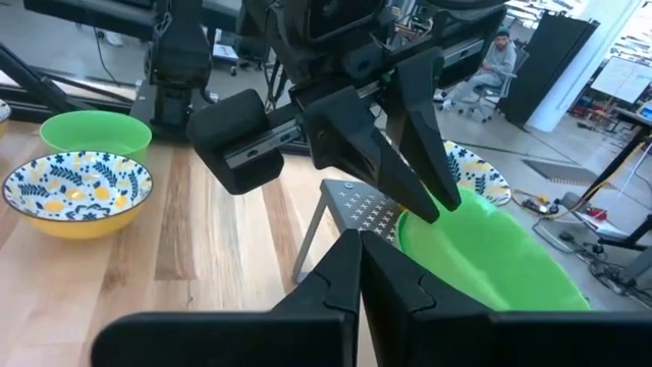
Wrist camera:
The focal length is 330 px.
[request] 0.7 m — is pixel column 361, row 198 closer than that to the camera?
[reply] Yes
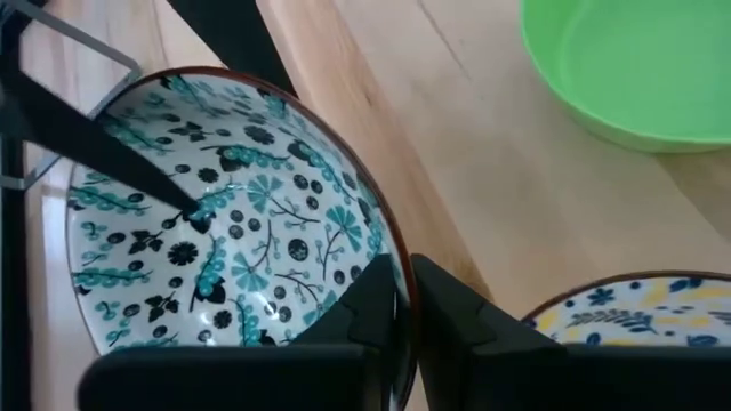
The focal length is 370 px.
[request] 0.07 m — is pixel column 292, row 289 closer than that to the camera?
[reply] No
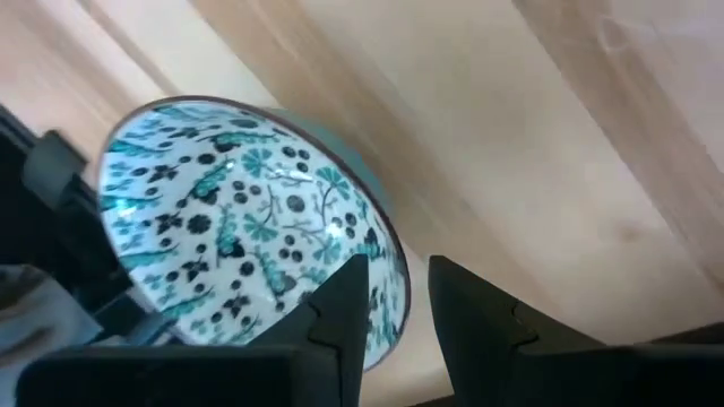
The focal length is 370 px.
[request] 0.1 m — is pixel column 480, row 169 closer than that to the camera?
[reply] No
